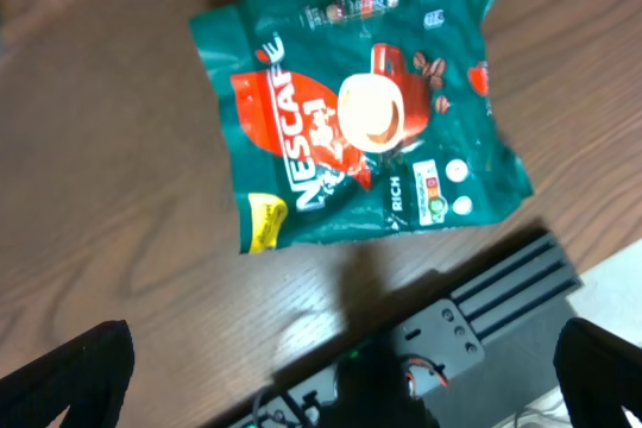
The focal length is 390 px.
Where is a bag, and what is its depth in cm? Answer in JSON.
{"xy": [350, 77], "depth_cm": 27.1}
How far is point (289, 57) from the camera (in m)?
0.271
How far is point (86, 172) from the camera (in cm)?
35.2
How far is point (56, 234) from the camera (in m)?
0.362
